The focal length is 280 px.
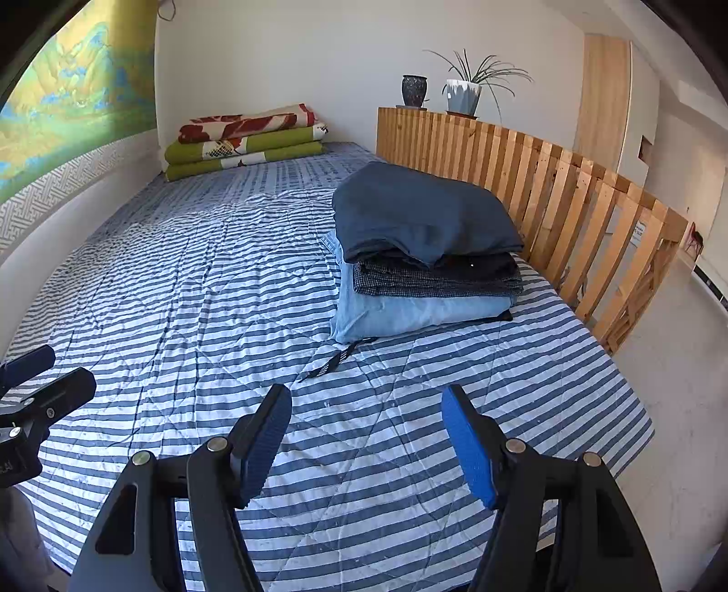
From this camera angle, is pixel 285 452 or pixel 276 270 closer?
pixel 285 452

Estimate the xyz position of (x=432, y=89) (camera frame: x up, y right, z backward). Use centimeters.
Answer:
(144.4, 45.6, -138.7)

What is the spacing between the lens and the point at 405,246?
318 mm

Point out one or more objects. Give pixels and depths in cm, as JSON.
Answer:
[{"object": "black drawstring", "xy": [339, 359], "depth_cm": 34.3}, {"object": "slatted wooden rail", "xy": [568, 195], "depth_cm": 40.2}, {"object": "potted plant", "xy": [463, 91], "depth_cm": 50.2}]

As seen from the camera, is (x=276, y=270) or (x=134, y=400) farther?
(x=276, y=270)

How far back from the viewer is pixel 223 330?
382 mm

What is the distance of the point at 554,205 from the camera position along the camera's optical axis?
439 millimetres

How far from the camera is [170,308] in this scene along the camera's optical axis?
413 mm

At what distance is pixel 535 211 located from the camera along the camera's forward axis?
0.499m

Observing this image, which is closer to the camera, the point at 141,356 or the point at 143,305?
the point at 141,356

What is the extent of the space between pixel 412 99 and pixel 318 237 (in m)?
1.110

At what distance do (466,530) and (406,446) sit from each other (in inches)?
4.32

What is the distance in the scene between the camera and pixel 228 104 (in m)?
1.234

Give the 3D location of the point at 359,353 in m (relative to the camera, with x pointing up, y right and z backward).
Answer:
(-0.053, -0.004, -0.350)

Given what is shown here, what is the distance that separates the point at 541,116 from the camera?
4.794 feet

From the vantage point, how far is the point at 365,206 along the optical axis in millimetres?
358

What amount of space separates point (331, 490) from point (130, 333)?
0.409 metres

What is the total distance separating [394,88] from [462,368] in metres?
1.841
